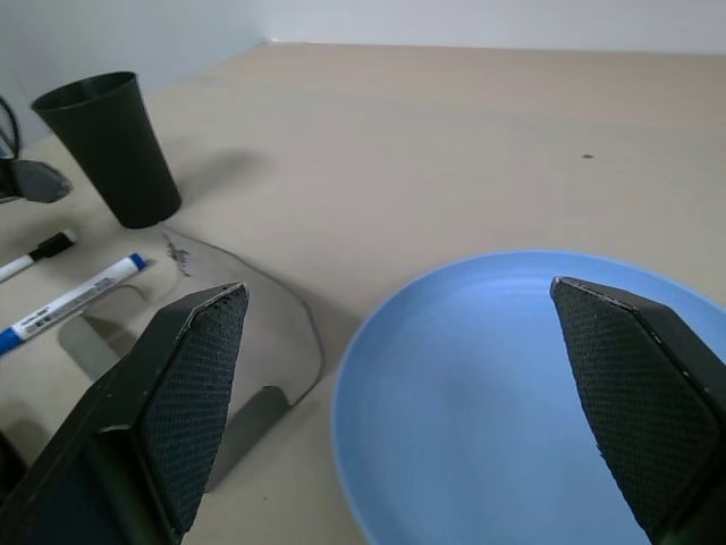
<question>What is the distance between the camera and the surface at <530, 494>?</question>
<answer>Roughly 7.0 inches.</answer>
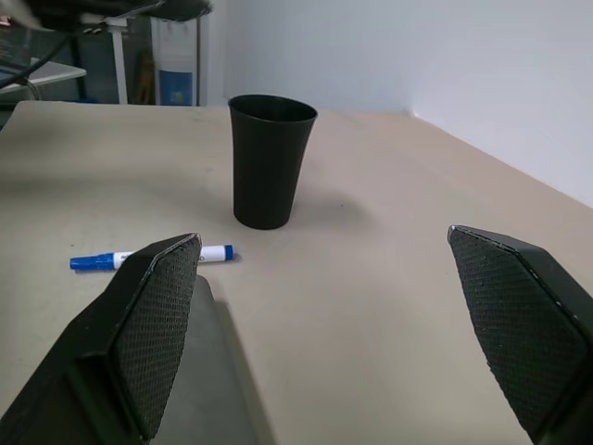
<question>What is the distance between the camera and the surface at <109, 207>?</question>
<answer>Roughly 13.5 inches.</answer>
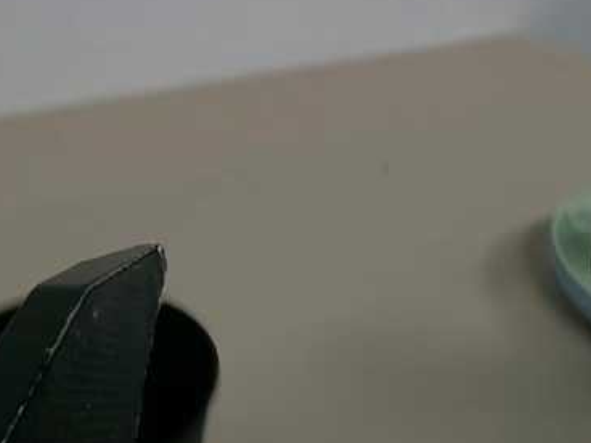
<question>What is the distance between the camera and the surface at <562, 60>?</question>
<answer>Roughly 32.8 inches.</answer>
